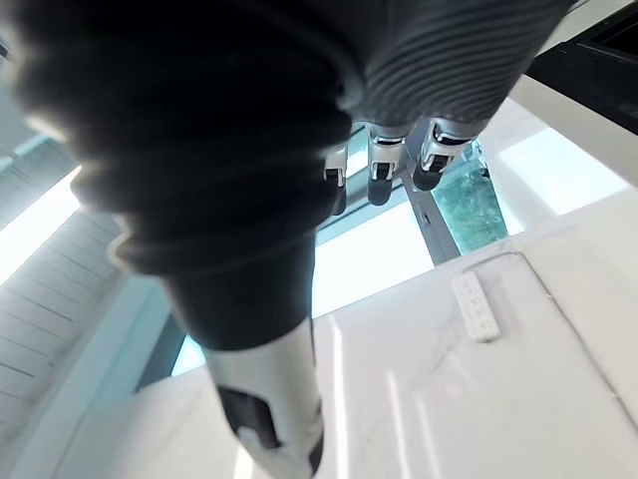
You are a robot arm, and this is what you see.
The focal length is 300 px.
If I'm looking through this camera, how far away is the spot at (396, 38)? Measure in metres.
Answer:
0.065
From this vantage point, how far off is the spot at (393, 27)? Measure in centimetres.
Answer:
6.2
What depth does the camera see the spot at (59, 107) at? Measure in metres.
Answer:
0.046
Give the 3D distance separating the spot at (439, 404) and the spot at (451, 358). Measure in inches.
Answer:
3.9
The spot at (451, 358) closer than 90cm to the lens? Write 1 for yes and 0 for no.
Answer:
1
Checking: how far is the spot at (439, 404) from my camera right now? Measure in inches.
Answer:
24.4
